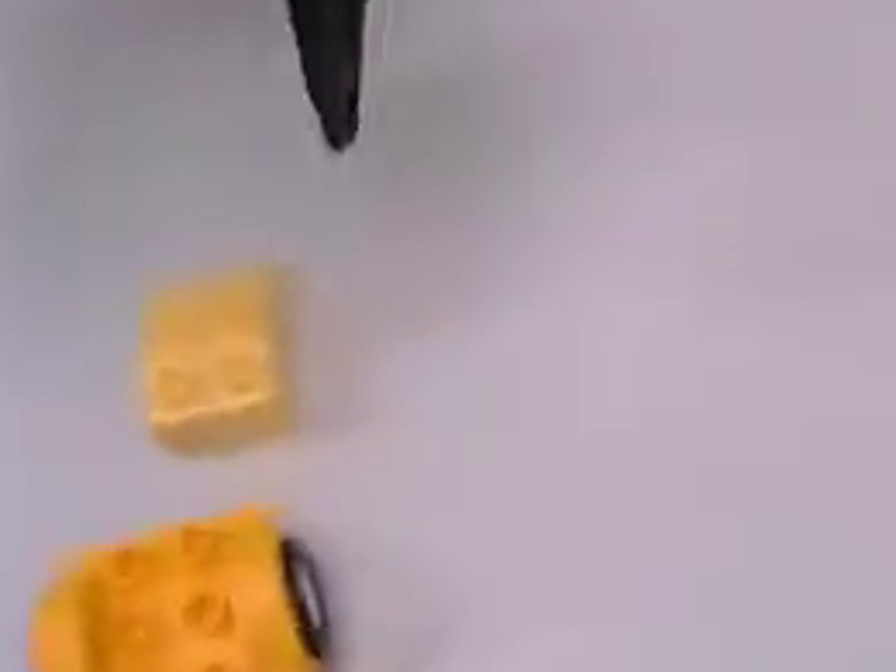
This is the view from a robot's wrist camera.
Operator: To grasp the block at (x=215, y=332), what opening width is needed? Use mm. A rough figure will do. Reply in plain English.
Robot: The block at (x=215, y=332) is roughly 34 millimetres across.
